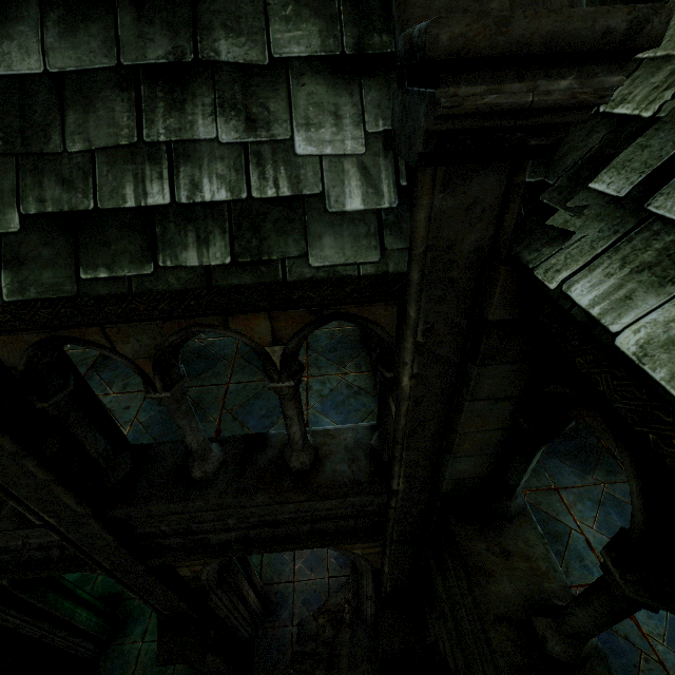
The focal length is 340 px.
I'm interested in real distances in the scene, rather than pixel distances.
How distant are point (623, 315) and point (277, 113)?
74.0 inches

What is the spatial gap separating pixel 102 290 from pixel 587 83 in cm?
223

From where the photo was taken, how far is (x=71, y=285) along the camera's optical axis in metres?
1.78

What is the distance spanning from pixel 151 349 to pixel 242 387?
3.43 meters

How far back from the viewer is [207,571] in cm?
478

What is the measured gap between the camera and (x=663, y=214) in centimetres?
127

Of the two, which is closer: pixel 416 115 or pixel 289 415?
pixel 416 115

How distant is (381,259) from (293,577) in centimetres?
877

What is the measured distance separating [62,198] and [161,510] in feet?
9.31

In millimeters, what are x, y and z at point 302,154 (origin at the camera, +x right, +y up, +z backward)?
(-193, 999, -1843)

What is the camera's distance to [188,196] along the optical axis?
1.81 m

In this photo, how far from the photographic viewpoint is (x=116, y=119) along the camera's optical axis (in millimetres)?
1814

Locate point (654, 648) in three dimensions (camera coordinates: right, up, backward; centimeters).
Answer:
(275, -269, -293)

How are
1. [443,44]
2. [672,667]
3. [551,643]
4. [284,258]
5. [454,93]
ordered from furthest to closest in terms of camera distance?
[672,667], [551,643], [284,258], [454,93], [443,44]

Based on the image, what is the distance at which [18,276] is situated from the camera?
1771 millimetres

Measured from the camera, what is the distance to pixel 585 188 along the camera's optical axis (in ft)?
5.27

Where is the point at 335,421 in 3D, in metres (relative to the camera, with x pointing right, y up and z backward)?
(-0.02, -1.27, -5.10)

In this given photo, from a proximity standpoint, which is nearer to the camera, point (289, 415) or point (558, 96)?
point (558, 96)

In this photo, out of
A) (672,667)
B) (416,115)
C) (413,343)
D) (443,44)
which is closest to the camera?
(443,44)

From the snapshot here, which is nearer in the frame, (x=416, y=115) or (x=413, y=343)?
(x=416, y=115)

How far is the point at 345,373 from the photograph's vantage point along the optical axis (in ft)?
19.3

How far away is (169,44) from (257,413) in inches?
175

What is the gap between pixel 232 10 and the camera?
186 centimetres
